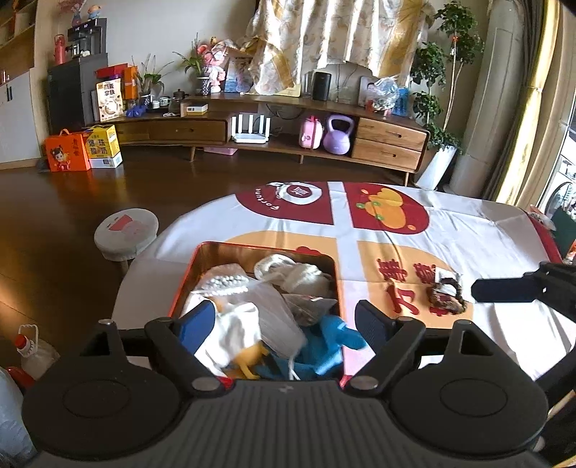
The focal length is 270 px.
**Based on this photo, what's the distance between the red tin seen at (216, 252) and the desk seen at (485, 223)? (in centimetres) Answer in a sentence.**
The real-world distance between the red tin seen at (216, 252) and the desk seen at (485, 223) is approximately 72.4 cm.

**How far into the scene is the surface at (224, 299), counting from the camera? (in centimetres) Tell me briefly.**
The surface at (224, 299) is at a depth of 28.9 cm.

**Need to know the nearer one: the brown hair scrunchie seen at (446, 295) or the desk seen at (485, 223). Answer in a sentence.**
Comparing the brown hair scrunchie seen at (446, 295) and the desk seen at (485, 223), the smaller distance from the camera belongs to the brown hair scrunchie.

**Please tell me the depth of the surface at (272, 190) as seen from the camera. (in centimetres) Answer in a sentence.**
In camera coordinates, the surface at (272, 190) has a depth of 59.8 cm.

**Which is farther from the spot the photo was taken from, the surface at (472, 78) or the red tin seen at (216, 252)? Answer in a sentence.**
Depth comparison of the surface at (472, 78) and the red tin seen at (216, 252): the farther is the surface at (472, 78).

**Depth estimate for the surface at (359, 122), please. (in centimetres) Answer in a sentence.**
As far as I can tell, the surface at (359, 122) is 157.5 cm from the camera.

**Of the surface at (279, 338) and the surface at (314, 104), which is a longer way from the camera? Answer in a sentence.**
Between the surface at (279, 338) and the surface at (314, 104), the more distant from the lens is the surface at (314, 104).

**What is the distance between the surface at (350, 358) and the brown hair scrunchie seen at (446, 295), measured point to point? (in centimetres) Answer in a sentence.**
The real-world distance between the surface at (350, 358) and the brown hair scrunchie seen at (446, 295) is approximately 21.6 cm.

